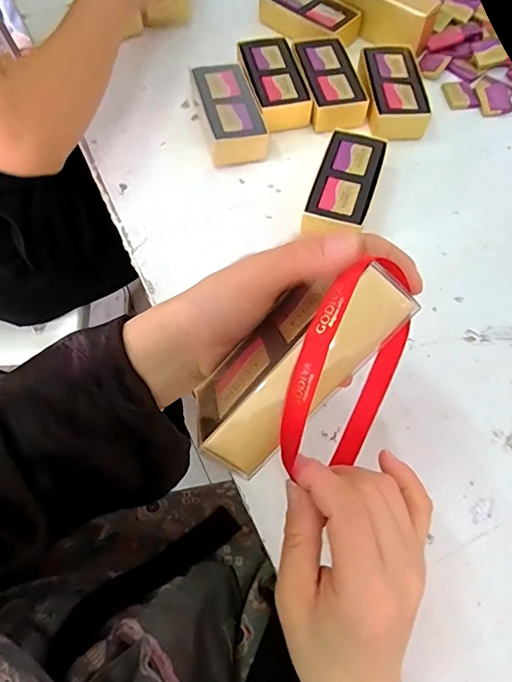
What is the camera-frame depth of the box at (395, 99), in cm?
49.2
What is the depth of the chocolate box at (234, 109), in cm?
47.0
